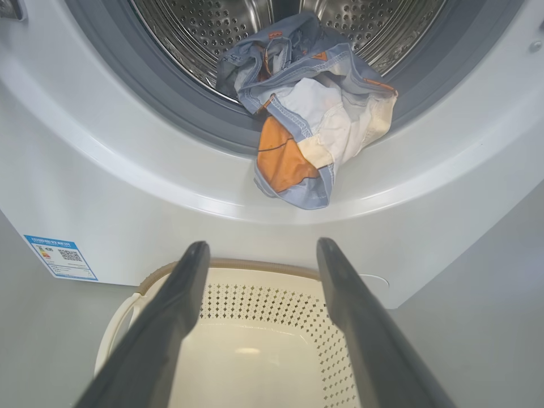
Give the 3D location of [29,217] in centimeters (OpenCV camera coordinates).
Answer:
(-28.7, 1.7, 31.9)

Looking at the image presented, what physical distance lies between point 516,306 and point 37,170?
0.852 m

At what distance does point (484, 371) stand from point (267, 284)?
41.7 centimetres

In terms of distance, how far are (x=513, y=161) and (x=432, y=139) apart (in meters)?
0.082

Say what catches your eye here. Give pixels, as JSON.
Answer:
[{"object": "drum", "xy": [180, 28]}]

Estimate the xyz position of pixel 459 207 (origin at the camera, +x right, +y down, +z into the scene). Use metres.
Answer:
(0.208, 0.004, 0.307)

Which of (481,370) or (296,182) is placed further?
(481,370)

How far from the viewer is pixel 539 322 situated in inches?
21.99

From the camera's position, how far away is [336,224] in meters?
0.328

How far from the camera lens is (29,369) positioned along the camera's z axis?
374mm

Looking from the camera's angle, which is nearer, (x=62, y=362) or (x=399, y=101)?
(x=399, y=101)

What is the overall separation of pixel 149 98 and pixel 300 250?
24.8 cm

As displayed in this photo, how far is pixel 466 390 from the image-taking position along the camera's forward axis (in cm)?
44.3

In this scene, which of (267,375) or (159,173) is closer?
(159,173)

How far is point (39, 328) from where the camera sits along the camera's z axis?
1.337 feet

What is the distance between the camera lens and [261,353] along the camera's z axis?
43.2 cm

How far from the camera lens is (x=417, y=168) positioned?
28.4 cm

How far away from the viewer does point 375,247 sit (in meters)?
0.363
